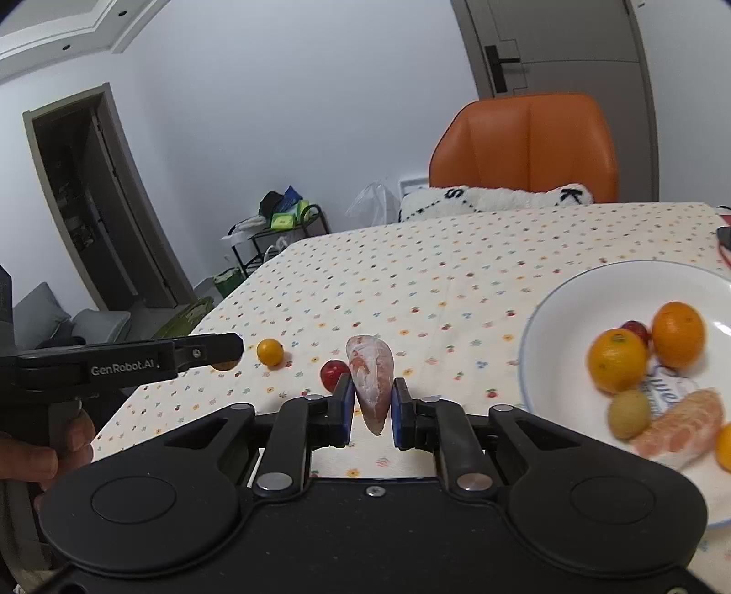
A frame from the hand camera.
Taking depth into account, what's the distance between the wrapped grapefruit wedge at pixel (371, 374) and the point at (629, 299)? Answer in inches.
around 8.0 inches

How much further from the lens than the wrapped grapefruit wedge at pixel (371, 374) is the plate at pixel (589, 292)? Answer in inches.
around 3.0 inches

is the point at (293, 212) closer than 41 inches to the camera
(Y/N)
N

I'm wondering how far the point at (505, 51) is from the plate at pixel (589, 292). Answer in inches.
around 60.3 inches

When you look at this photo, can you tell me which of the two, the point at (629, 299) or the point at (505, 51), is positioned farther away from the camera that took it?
the point at (505, 51)

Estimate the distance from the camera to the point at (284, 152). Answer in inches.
around 71.8 inches

